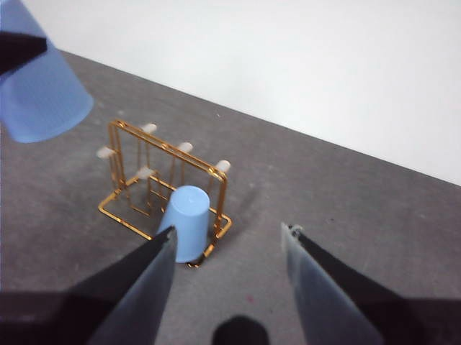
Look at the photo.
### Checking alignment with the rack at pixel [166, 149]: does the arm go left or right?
left

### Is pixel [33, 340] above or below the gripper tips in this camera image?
below

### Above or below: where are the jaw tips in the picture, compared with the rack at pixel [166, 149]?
below

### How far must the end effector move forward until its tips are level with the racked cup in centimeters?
28.9

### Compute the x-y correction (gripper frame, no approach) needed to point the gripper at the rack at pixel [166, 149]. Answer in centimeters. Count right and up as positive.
[-11.0, -8.1]

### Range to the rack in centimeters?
51.7

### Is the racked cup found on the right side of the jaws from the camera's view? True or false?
false

